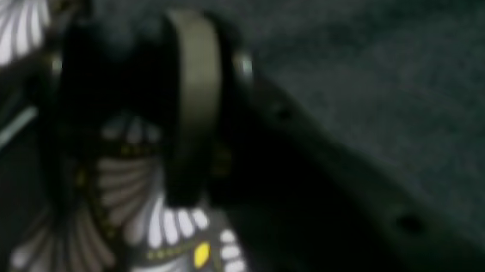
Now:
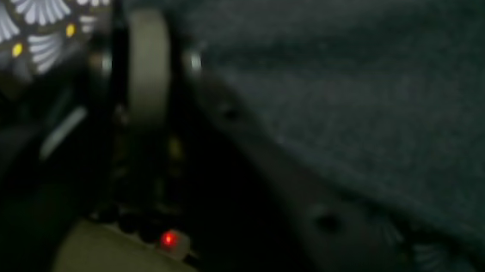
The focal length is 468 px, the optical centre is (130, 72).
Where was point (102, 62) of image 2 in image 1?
on the gripper
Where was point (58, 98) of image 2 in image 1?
on the gripper
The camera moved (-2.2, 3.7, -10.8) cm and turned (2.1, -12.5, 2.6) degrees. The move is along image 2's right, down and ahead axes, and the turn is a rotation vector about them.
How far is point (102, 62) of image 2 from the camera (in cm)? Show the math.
Same point in image 1: it moves with the camera, so can't triangulate
Estimated depth ≈ 9.9 cm
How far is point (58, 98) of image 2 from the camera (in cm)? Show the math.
Same point in image 1: it moves with the camera, so can't triangulate
Estimated depth ≈ 8.8 cm
